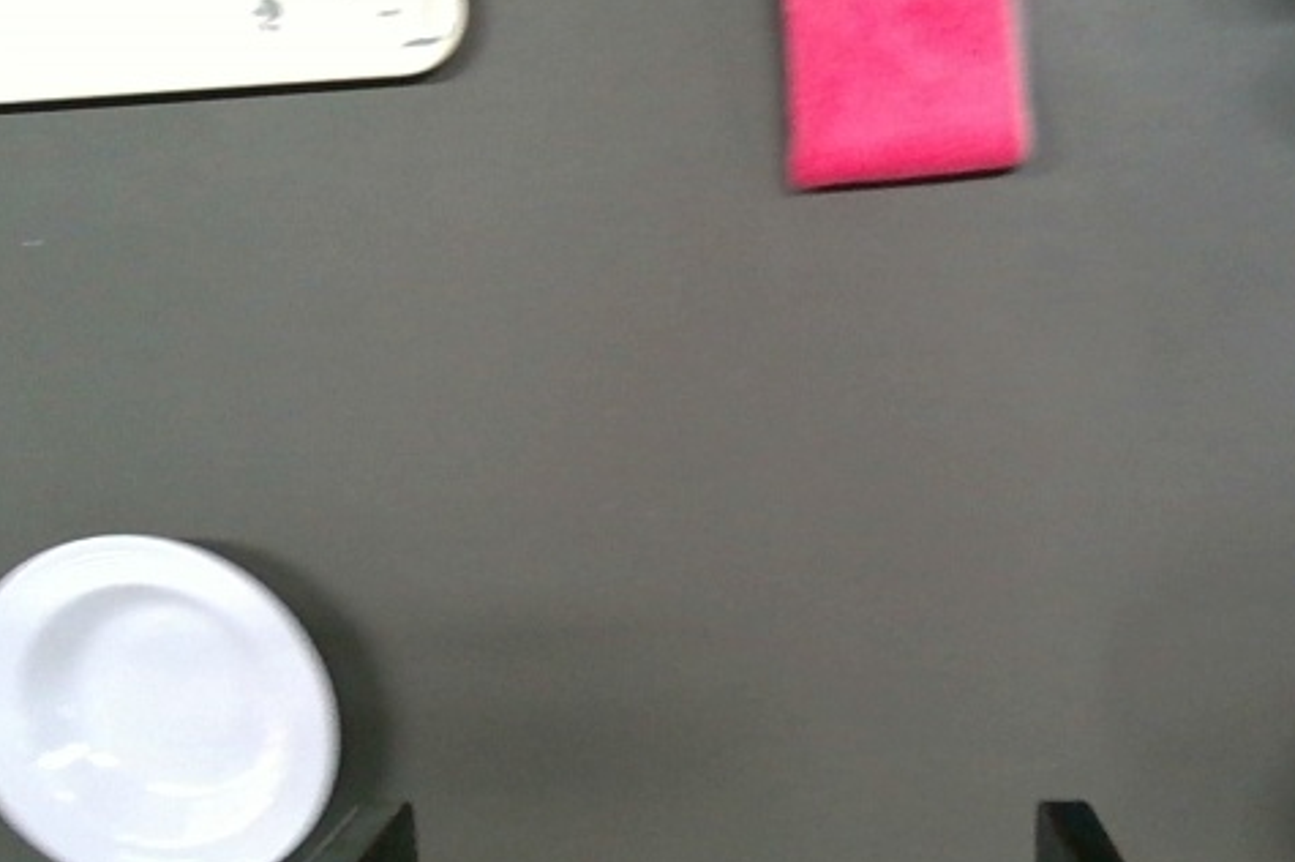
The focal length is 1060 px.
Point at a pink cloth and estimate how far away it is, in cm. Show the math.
Position in the image: (903, 58)
Edges: (784, 59), (1026, 48)
Size in pixels = sqrt((1026 - 784)^2 + (59 - 48)^2) = 242 px
True size ≈ 11.9 cm
Distance = focal length * true size / size in pixels = 1060 * 11.9 / 242 = 52.1 cm
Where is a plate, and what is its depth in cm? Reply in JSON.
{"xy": [143, 713], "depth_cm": 63.3}
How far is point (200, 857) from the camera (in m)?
0.627
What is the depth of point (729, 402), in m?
0.581
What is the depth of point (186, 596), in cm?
59.3
